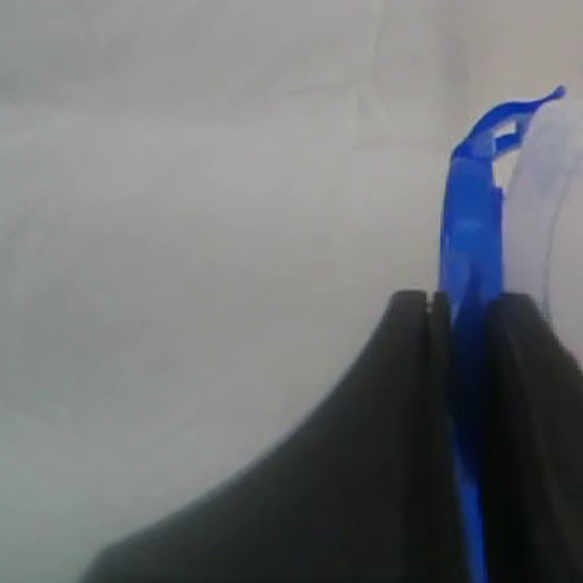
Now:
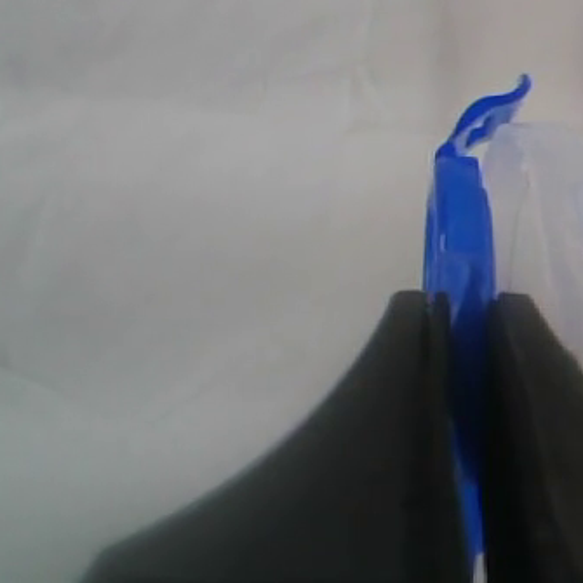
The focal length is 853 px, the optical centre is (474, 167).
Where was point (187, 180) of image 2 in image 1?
[184, 198]
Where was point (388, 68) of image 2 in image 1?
[396, 83]
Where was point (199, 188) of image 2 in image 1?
[197, 207]
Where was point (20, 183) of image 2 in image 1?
[9, 200]
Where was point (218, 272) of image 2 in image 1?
[215, 295]
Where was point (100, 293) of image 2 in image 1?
[90, 316]
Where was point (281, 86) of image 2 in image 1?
[284, 101]
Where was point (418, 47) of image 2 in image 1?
[427, 62]
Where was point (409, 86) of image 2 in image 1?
[418, 102]
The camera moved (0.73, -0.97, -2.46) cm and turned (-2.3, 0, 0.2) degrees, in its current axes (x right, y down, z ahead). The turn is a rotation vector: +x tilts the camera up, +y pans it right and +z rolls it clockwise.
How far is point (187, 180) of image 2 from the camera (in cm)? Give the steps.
In image 1: (184, 198)
Lens distortion: small
With the camera's turn undone = (184, 198) rotated by (2.3, 0, -0.2) degrees = (184, 165)
Disparity in y = 165 - 180 = -15 px
Pixels from centre = 165 - 167 = -2 px
Depth = (focal length * move down - pixels from centre * move ahead) / disparity = (853 * (-0.97) - (-2) * (-2.46)) / (-15) = (-827.41 - 4.92) / (-15) = -832.33 / (-15) = 55.5 cm
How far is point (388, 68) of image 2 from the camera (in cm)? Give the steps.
In image 1: (396, 83)
Lens distortion: small
With the camera's turn undone = (396, 83) rotated by (2.3, 0, -0.2) degrees = (395, 49)
Disparity in y = 49 - 68 = -19 px
Pixels from centre = 49 - 167 = -118 px
Depth = (focal length * move down - pixels from centre * move ahead) / disparity = (853 * (-0.97) - (-118) * (-2.46)) / (-19) = (-827.41 - 290.28) / (-19) = -1117.69 / (-19) = 58.8 cm
